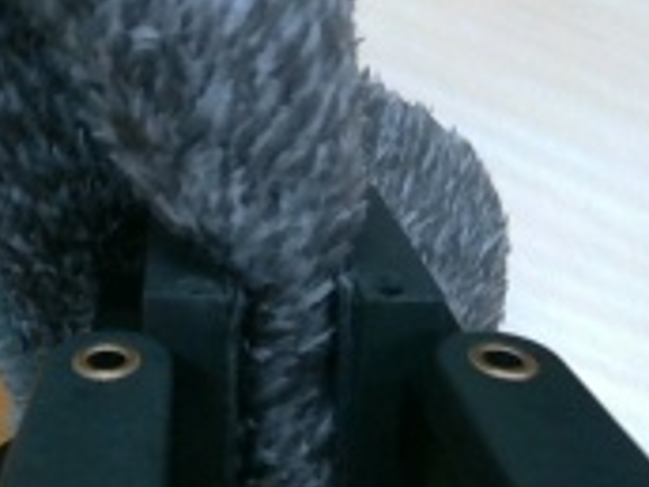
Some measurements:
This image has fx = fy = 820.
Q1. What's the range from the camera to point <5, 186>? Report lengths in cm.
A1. 8

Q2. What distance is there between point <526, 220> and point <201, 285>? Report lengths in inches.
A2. 7

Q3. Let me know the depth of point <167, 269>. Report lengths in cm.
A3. 8

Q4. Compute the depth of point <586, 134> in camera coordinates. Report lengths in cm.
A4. 27

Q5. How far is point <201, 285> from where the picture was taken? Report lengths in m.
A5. 0.08

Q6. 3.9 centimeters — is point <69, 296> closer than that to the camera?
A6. no

